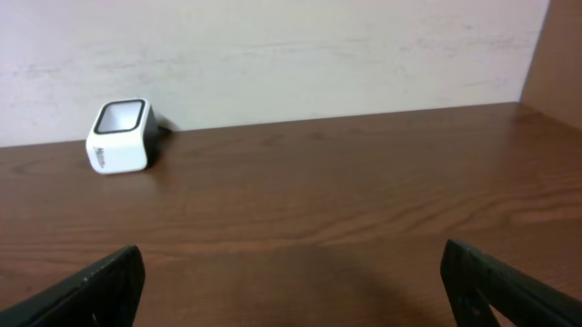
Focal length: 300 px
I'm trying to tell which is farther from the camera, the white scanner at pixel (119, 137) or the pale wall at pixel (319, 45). The pale wall.
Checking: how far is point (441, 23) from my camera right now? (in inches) 21.1 inches.
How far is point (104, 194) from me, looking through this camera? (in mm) 427 millimeters.
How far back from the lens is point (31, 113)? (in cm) 56.7 centimeters.
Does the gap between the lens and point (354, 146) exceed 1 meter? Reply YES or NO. NO.
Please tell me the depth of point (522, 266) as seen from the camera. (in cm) 28.0 centimeters.
